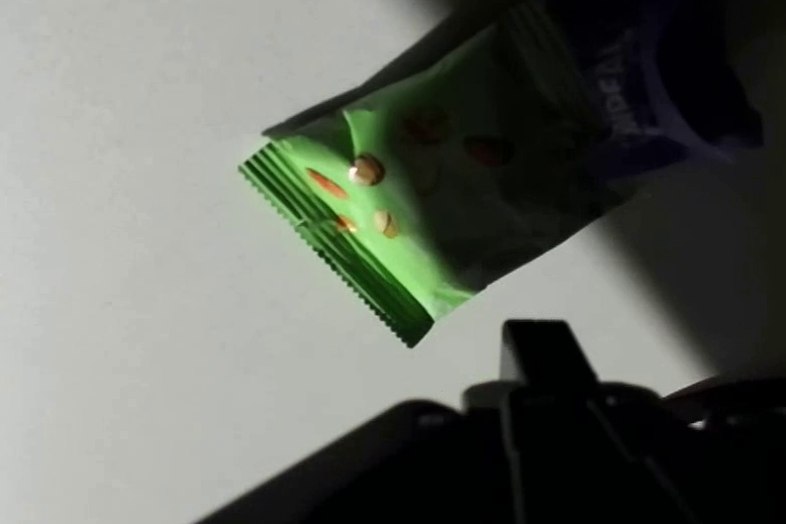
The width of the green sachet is 96 mm.
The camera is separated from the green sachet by 216 mm.
